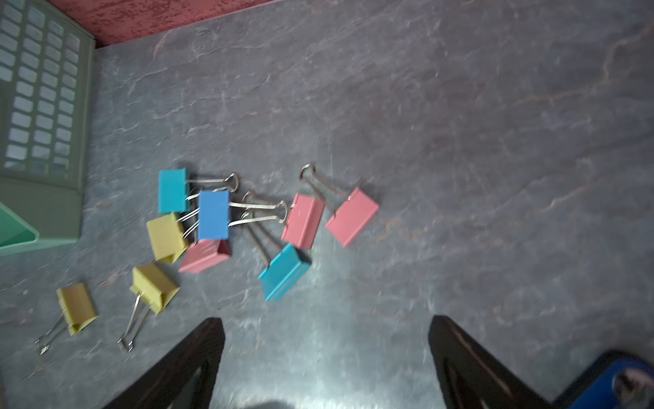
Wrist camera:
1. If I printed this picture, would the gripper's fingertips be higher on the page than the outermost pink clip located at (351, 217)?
No.
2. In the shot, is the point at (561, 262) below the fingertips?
No.
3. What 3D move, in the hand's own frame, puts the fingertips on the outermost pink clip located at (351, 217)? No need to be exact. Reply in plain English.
Move the gripper 3 cm right, 3 cm down and 14 cm forward.
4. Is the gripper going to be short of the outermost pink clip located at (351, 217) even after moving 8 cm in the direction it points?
Yes
